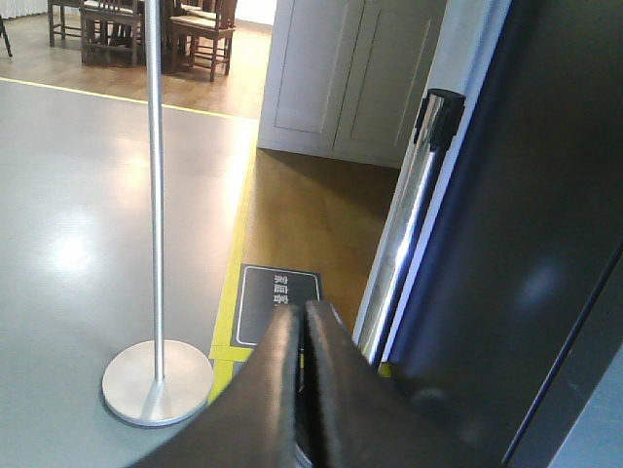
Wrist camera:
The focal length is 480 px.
Depth check: which is nearer the camera, the point at (494, 127) or the point at (229, 326)? Answer: The point at (494, 127).
Give me the depth of the point at (264, 207). Answer: Roughly 2.25 meters.
The point at (24, 161) and the point at (601, 147): which one is nearer to the camera? Answer: The point at (601, 147).
How far from the point at (443, 59) is the point at (494, 127)? Answer: Roughly 0.21 meters.
Estimate the camera's range to the point at (443, 59). Answer: Roughly 1.07 meters.
How far does the camera sit from the point at (125, 303)? Answer: Roughly 1.49 meters.
Tell me the distance between the point at (24, 161) and the point at (125, 303). Answer: Roughly 1.15 meters.
